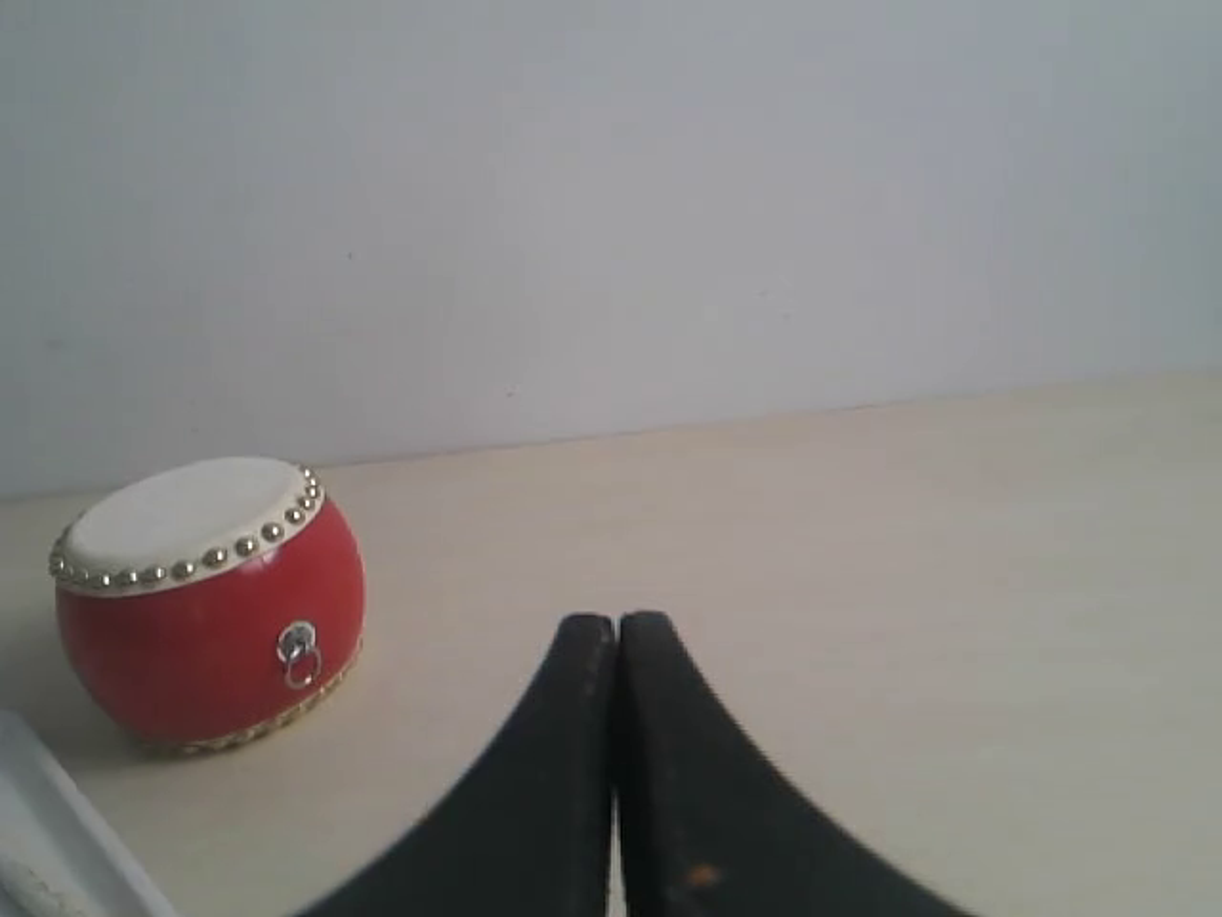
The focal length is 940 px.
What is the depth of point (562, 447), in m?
0.69
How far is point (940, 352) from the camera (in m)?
0.69
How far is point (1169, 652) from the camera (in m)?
0.42
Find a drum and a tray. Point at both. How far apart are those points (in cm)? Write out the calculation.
Drum: at (210, 612), depth ≈ 41.2 cm
Tray: at (39, 841), depth ≈ 39.2 cm
Gap across the image ≈ 11.0 cm
Depth gap = 41.2 - 39.2 = 2.0 cm
Distance = sqrt(gap across the image^2 + depth gap^2) = sqrt(11.0^2 + 2.0^2) = 11.2 cm
